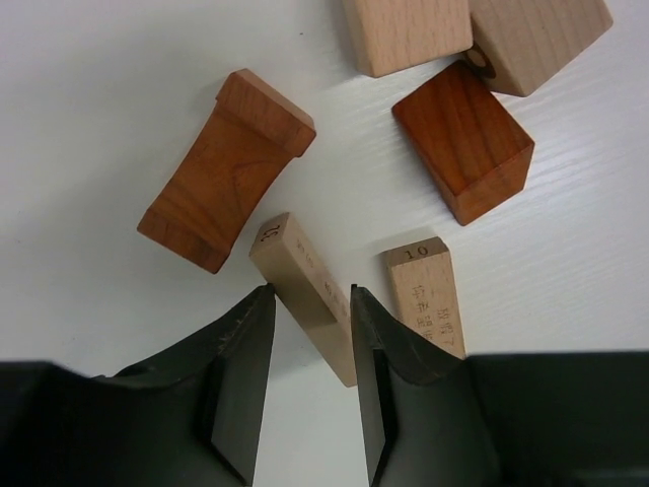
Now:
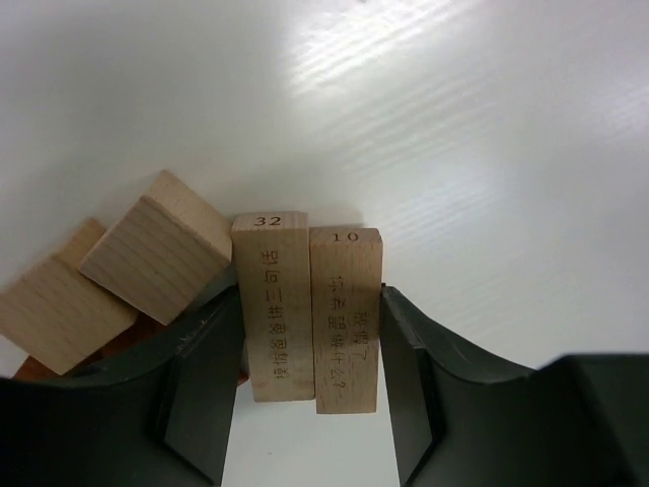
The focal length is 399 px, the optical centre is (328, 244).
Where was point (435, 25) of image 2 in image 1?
out of view
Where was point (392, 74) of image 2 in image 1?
out of view
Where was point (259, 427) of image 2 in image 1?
[390, 233]
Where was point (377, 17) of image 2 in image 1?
out of view
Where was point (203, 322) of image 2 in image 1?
on the gripper
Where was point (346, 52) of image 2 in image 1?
out of view
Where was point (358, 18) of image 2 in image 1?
out of view
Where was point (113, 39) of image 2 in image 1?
out of view
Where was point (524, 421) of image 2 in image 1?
on the gripper
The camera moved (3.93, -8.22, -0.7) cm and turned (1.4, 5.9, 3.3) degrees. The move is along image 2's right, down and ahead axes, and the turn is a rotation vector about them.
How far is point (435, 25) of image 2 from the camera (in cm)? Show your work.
Match in image 1: out of view, so can't triangulate
Depth ≈ 12.1 cm
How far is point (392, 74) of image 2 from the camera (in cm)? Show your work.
Match in image 1: out of view, so can't triangulate
Depth ≈ 12.5 cm
